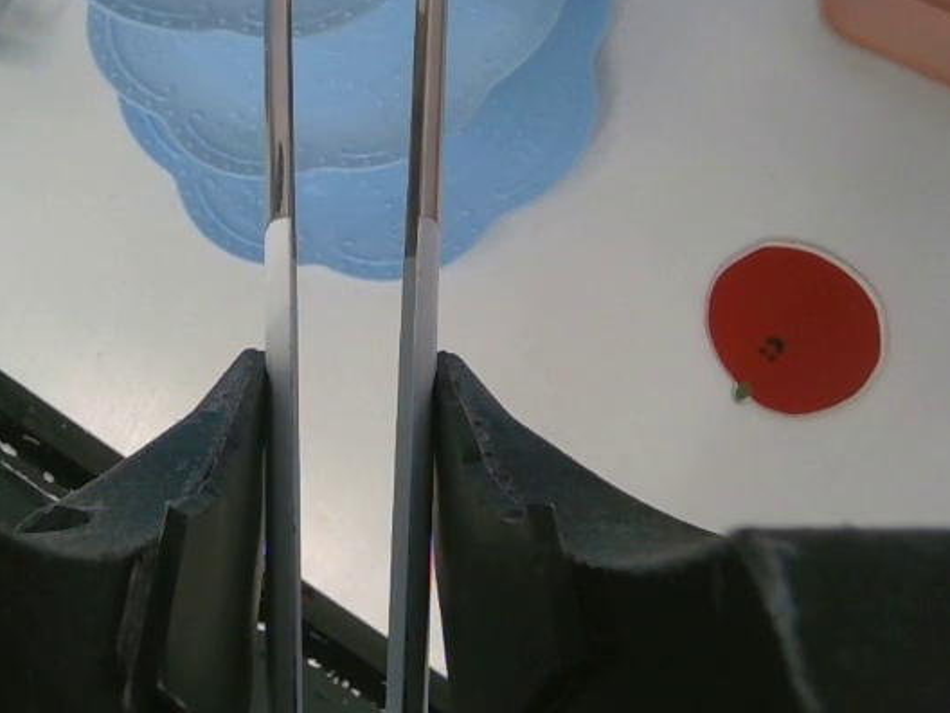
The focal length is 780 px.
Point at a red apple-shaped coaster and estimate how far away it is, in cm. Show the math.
Location: (792, 312)
Opposite edges: (709, 328), (882, 328)
Span in pixels = 882 - 709 = 173 px
Real span: about 8.2 cm
Distance = focal length * real span / span in pixels = 780 * 8.2 / 173 = 37.0 cm
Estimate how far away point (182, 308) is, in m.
0.435
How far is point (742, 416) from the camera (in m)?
0.387
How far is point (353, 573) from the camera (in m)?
0.413
